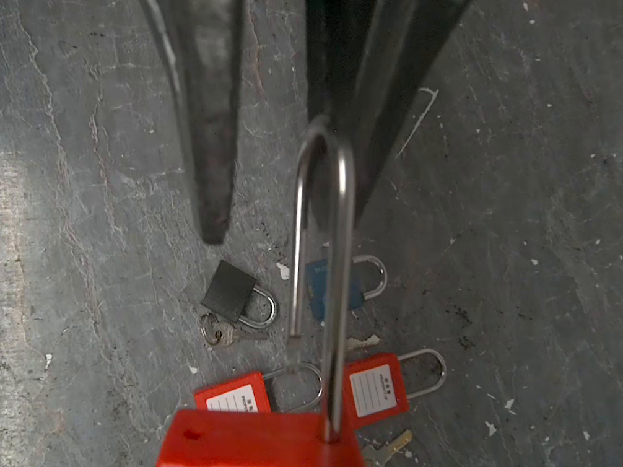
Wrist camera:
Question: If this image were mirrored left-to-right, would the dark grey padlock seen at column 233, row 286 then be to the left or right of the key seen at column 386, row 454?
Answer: right

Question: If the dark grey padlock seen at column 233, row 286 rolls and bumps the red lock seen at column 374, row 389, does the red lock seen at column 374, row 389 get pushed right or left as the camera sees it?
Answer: right

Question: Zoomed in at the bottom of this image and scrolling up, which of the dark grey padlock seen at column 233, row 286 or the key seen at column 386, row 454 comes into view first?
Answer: the key

